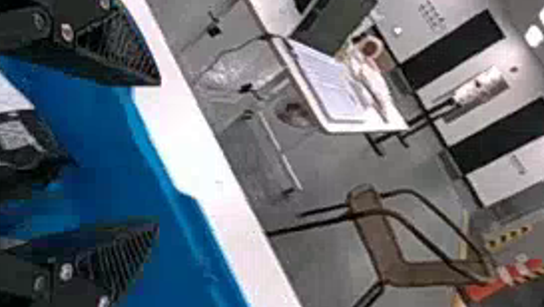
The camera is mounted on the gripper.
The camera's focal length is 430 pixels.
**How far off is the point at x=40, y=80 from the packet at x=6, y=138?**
3.4 inches

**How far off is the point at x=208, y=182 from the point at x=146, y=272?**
6.6 inches

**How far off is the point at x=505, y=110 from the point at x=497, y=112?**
6.4 inches

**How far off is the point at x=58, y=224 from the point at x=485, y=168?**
409.3 inches

